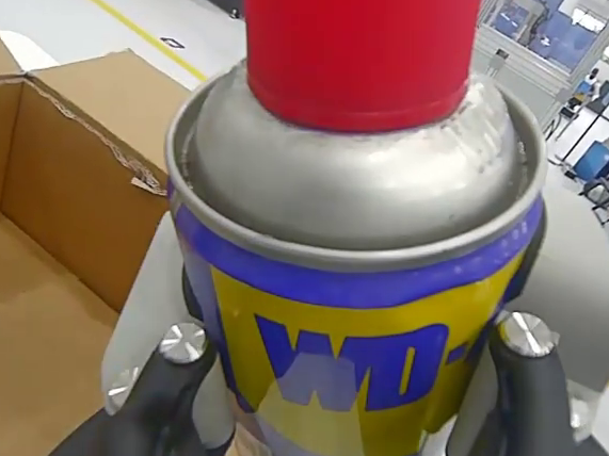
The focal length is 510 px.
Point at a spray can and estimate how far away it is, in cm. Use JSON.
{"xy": [357, 206], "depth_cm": 7.3}
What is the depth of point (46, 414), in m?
0.378
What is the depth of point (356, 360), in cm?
8.4
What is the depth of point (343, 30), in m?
0.066
